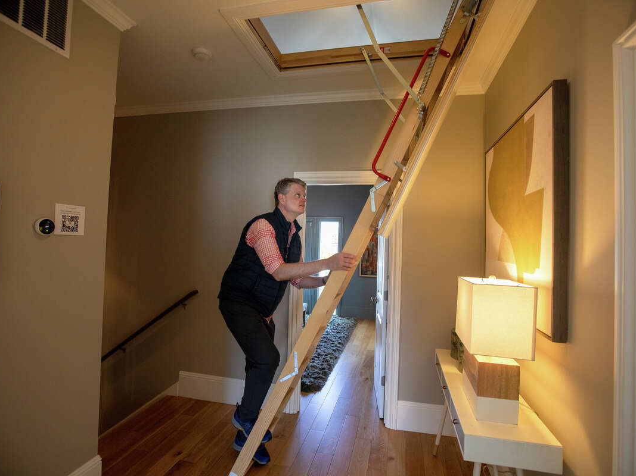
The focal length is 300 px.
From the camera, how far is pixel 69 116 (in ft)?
5.35

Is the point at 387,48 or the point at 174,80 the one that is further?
the point at 174,80

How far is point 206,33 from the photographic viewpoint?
1951mm

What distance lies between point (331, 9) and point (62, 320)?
2.41 m

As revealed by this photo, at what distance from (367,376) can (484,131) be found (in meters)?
2.71

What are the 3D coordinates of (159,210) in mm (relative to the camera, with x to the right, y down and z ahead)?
(-1525, -262, 3008)

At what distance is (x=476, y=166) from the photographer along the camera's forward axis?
2.26 metres

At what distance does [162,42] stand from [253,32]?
628 mm

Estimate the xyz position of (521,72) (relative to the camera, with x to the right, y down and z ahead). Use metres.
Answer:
(1.10, -0.89, 1.58)

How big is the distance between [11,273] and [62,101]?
0.87 m

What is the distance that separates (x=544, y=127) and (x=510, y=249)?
2.15ft

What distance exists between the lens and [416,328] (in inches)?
92.9

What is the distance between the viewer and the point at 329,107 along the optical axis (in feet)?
8.56

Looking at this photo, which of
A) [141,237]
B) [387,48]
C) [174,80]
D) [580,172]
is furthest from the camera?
[141,237]

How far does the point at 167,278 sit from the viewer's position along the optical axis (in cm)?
295

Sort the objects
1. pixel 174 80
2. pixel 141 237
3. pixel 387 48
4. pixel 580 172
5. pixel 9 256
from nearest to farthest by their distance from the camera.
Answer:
pixel 580 172 → pixel 9 256 → pixel 387 48 → pixel 174 80 → pixel 141 237

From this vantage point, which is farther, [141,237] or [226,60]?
[141,237]

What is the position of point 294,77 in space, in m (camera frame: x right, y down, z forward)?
(-0.18, -1.25, 2.37)

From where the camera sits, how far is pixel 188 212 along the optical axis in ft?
9.62

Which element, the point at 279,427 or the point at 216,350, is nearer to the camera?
the point at 279,427

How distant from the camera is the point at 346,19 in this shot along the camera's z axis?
6.66 feet

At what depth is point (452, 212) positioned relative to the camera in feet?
7.58

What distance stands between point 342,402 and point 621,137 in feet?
8.83
